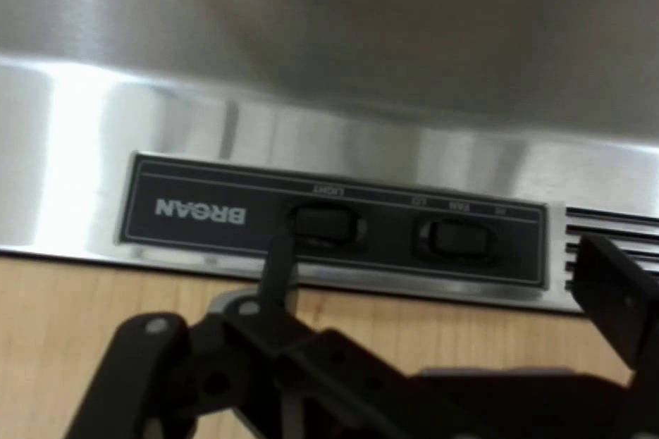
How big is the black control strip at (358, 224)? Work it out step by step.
Real size ≈ 14.5 cm
Opposite edges: (127, 197), (545, 246)
Size in pixels = √((545 − 127)² + (246 − 197)²) = 421 px
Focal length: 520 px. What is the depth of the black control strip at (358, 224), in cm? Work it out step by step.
Distance = focal length × real size ÷ size in pixels = 520 × 14.5 ÷ 421 = 17.9 cm
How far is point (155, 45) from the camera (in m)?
0.166
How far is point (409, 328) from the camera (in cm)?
17.6
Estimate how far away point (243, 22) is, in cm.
15.6
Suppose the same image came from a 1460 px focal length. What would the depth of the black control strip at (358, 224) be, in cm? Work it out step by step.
Distance = focal length × real size ÷ size in pixels = 1460 × 14.5 ÷ 421 = 50.3 cm
